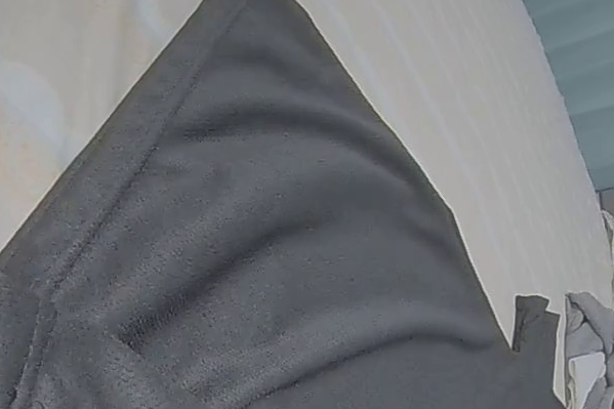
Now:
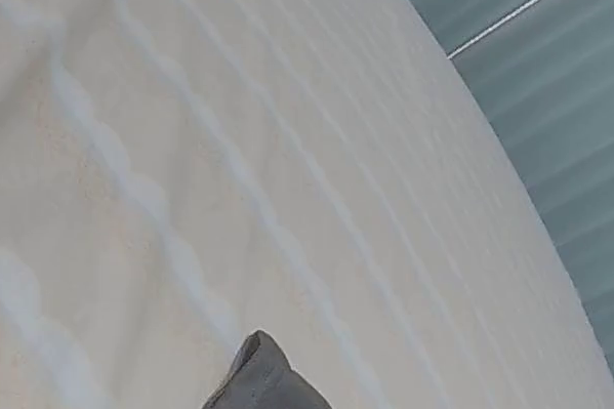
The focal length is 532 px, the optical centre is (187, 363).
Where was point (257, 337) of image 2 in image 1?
out of view
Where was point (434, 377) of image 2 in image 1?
[396, 41]
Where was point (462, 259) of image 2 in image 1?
out of view
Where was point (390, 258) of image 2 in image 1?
out of view
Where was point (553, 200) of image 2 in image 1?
out of view
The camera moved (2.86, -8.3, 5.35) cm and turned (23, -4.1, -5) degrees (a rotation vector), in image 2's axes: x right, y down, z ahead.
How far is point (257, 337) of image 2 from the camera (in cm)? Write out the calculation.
Match in image 1: out of view, so can't triangulate
Depth by eye ~ 22.3 cm
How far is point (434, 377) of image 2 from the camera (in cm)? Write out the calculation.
Match in image 1: (396, 41)
Lens distortion: too large to triangulate
Depth by eye ~ 33.9 cm
